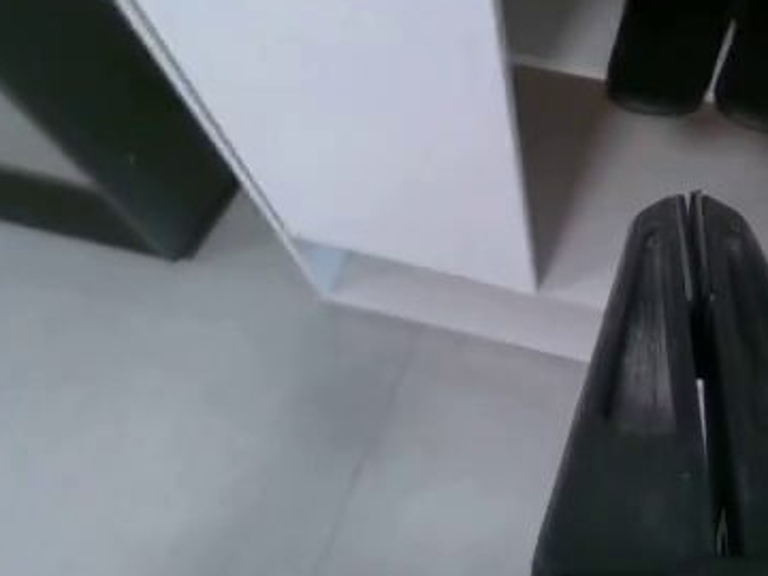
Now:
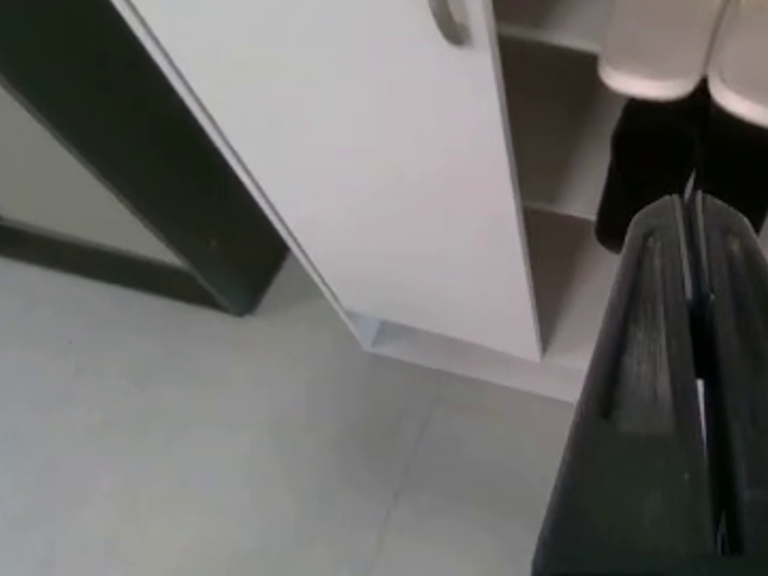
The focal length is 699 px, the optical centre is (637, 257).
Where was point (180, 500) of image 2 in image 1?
[91, 476]
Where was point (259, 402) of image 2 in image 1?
[194, 359]
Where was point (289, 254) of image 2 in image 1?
[236, 191]
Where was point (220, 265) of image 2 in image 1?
[144, 190]
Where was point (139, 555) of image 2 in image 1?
[35, 544]
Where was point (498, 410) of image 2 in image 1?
[481, 366]
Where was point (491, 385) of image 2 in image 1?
[474, 336]
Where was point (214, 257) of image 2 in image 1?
[135, 178]
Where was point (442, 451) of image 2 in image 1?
[414, 414]
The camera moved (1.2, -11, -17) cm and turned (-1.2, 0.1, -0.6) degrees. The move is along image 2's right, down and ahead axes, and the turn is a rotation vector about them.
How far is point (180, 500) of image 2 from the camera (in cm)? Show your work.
In image 1: (91, 476)
Lens distortion: small
Corrected for the turn = (91, 476) rotated by (1.2, -0.1, 0.6) degrees = (90, 455)
Shift in x = 90 − 180 = -90 px
Pixels from centre = 90 − 637 = -547 px
Depth = (focal length × move right − pixels from centre × move ahead) ÷ shift = (699 × 1.2 − (-547) × (-17)) ÷ (-90) = (838.8 − 9299) ÷ (-90) = -8460.2 ÷ (-90) = 94.0 cm
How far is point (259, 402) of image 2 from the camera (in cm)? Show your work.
In image 1: (194, 359)
Lens distortion: small
Corrected for the turn = (194, 359) rotated by (1.2, -0.1, 0.6) degrees = (193, 340)
Shift in x = 193 − 259 = -66 px
Pixels from centre = 193 − 637 = -444 px
Depth = (focal length × move right − pixels from centre × move ahead) ÷ shift = (699 × 1.2 − (-444) × (-17)) ÷ (-66) = (838.8 − 7548) ÷ (-66) = -6709.2 ÷ (-66) = 101.7 cm
